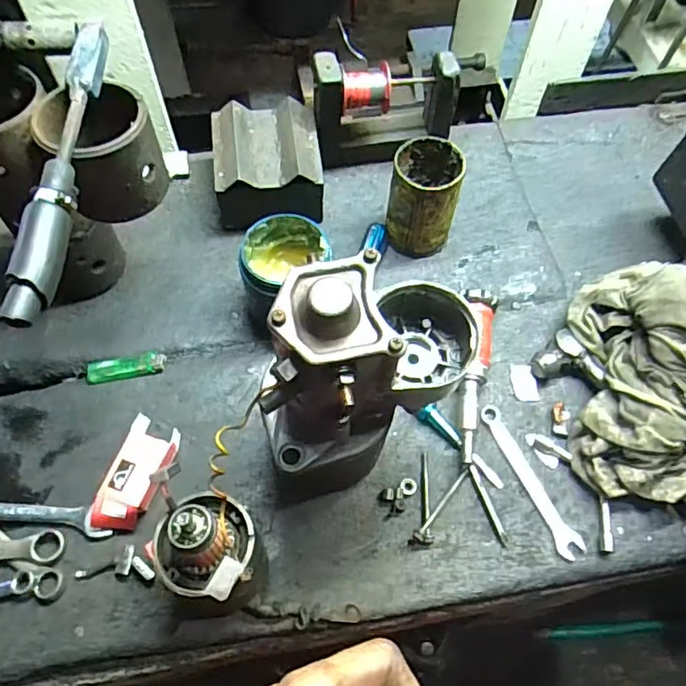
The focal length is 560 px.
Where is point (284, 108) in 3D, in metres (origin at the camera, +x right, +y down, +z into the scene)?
(-0.068, -0.274, 0.652)

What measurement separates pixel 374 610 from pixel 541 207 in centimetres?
52.2

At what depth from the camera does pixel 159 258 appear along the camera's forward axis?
662 mm

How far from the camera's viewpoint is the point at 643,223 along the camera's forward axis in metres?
0.707

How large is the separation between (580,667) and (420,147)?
3.753 ft

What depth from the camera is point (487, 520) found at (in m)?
0.530

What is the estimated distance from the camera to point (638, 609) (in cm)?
121.0

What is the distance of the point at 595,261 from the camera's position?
681 mm

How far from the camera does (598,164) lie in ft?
2.506

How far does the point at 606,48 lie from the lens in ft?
3.504

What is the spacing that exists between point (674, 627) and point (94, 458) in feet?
4.104

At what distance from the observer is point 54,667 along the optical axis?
476mm

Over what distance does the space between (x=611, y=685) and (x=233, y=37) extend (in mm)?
2249

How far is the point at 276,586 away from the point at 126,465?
0.177 meters

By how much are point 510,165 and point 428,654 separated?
2.287 feet

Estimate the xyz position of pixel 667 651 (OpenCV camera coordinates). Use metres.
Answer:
(0.686, 0.653, 1.181)

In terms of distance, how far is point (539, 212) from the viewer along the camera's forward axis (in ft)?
2.345

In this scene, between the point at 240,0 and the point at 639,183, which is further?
the point at 240,0

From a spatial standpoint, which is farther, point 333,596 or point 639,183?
point 639,183

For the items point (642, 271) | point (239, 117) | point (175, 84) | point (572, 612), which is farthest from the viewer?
point (572, 612)

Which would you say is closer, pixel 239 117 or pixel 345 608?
pixel 345 608

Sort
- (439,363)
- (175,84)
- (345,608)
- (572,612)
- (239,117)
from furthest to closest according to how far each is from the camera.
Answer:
(572,612), (175,84), (239,117), (345,608), (439,363)

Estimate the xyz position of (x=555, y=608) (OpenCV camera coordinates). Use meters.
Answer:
(0.460, 0.575, 1.207)
